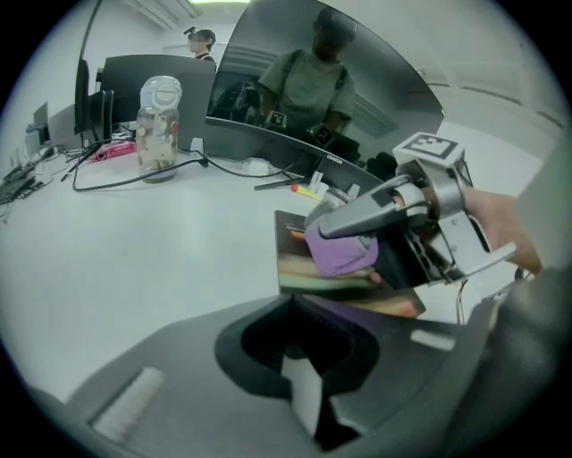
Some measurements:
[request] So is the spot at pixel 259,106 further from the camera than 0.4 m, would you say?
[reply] Nope
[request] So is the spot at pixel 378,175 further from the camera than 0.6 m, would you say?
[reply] Nope
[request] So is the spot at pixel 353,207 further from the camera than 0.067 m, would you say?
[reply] Yep
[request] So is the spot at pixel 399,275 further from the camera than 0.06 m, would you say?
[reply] Yep
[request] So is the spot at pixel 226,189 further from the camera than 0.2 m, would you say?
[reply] Yep
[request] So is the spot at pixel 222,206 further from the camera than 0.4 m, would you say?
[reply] Nope
